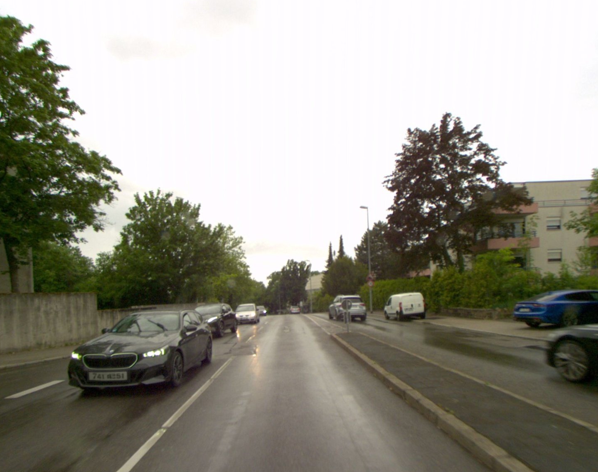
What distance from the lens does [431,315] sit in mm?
25626

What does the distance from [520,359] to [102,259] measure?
40508 mm

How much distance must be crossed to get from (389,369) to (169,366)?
434cm

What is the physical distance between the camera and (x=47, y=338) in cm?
1340

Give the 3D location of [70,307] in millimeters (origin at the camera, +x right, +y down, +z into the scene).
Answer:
(-9402, 2894, 14749)

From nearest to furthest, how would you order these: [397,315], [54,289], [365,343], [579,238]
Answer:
[365,343] < [397,315] < [579,238] < [54,289]

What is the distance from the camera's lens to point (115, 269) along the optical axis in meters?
40.7

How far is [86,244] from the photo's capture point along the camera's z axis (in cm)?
1558

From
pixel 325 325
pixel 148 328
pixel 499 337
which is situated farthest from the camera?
pixel 325 325

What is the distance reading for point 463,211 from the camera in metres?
30.6

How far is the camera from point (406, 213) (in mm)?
28977

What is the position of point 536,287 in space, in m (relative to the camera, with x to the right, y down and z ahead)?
(12.67, 2.86, 20.88)

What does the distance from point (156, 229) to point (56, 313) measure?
23.7 meters

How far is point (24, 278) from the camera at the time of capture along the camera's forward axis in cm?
1764

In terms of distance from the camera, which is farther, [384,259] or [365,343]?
[384,259]

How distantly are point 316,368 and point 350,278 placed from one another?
43.4 m

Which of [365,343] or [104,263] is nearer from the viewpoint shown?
[365,343]

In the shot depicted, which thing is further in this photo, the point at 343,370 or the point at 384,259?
the point at 384,259

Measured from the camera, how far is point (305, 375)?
7.91 metres

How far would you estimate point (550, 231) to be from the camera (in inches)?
1335

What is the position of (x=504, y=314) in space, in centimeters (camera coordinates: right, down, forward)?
(1053, 407, 1971)

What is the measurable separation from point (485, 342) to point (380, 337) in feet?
11.7

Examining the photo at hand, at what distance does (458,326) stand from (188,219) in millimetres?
26076
